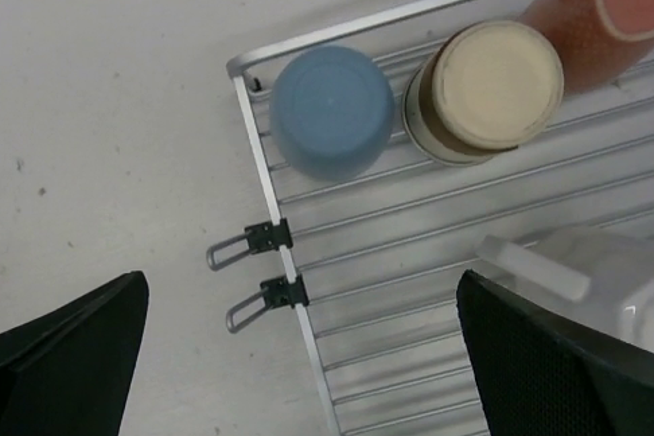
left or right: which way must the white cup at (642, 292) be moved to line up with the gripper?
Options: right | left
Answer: left
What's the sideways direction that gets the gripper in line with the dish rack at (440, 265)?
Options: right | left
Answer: right
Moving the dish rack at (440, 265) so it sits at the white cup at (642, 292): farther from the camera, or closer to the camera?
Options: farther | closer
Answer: closer
